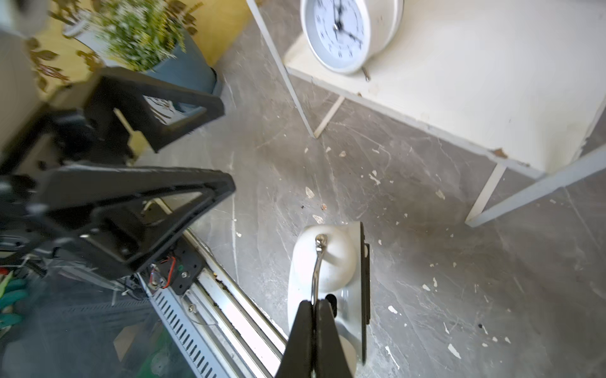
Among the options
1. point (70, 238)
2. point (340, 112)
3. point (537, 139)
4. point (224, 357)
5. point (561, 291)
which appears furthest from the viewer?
point (340, 112)

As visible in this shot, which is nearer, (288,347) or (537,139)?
(288,347)

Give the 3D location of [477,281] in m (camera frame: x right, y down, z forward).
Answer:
(0.219, 0.111, 0.278)

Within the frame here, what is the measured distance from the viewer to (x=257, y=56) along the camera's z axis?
1.711 feet

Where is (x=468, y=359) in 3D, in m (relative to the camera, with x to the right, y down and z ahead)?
(0.192, 0.192, 0.257)

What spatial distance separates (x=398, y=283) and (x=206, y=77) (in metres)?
0.549

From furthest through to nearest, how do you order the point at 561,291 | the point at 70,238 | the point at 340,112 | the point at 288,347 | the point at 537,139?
the point at 340,112
the point at 561,291
the point at 537,139
the point at 70,238
the point at 288,347

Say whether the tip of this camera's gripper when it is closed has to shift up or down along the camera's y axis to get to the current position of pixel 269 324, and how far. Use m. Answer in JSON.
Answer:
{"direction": "down", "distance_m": 0.144}

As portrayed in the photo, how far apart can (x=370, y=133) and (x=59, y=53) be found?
616mm

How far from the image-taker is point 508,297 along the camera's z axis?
26.5 centimetres

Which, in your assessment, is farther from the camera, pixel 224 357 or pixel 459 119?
pixel 224 357

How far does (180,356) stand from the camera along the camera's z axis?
0.346m

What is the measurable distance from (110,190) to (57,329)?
1.972ft

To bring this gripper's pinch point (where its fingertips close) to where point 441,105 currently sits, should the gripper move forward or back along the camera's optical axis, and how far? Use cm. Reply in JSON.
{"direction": "forward", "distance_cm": 9.9}

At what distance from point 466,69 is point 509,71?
0.034m

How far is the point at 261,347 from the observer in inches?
12.58

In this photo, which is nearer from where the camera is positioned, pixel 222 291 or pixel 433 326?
pixel 433 326

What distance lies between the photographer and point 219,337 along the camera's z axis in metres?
0.337

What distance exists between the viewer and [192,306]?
0.361 metres

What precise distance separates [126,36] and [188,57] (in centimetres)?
10.0

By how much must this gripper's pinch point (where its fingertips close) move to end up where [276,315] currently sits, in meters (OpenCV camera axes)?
(-0.052, 0.131, 0.234)

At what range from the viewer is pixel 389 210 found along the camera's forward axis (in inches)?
13.09

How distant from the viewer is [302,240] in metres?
0.112

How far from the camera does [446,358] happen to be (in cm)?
26.2

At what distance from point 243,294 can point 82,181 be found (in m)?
0.314

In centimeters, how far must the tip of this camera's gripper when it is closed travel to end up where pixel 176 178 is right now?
8.8

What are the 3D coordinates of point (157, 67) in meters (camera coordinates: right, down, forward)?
(-0.297, -0.224, 0.416)
